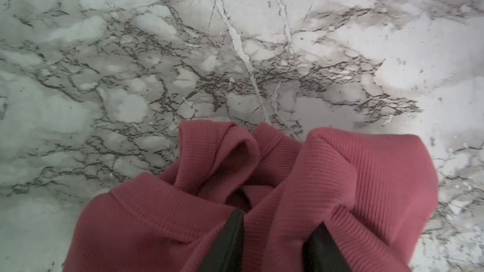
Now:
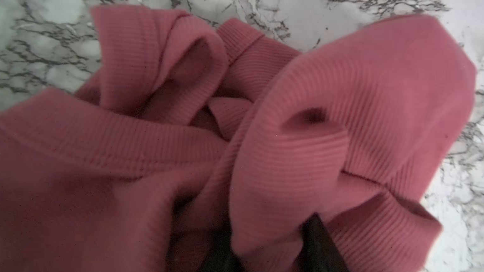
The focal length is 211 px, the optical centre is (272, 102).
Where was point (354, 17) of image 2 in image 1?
[351, 117]
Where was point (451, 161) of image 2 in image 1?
[430, 236]
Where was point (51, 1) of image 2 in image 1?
[123, 105]
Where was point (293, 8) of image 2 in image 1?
[305, 110]
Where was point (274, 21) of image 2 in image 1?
[291, 120]
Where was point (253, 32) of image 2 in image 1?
[277, 133]
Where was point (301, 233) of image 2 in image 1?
moved
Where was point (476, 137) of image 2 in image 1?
[448, 215]
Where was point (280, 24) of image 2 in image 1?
[295, 122]
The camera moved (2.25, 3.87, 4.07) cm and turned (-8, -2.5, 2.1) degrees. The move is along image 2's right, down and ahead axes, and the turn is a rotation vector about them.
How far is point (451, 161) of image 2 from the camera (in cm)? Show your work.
Match in image 1: (430, 236)
Lens distortion: small, but non-square pixels can throw off triangulation
Estimated depth ≈ 14.6 cm
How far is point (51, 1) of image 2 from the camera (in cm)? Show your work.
Match in image 1: (123, 105)
Lens distortion: small, but non-square pixels can throw off triangulation
Estimated depth ≈ 12.3 cm
